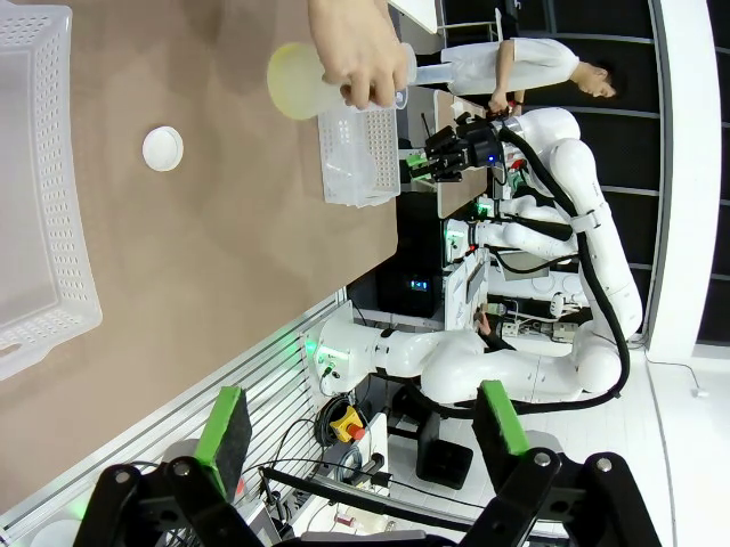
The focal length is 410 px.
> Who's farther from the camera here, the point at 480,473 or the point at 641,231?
The point at 641,231, by depth.
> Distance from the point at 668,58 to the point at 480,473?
About 4.6 m apart.
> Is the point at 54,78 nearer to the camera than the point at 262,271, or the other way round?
Closer: the point at 54,78
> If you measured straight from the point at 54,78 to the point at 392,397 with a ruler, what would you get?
About 3.3 m.
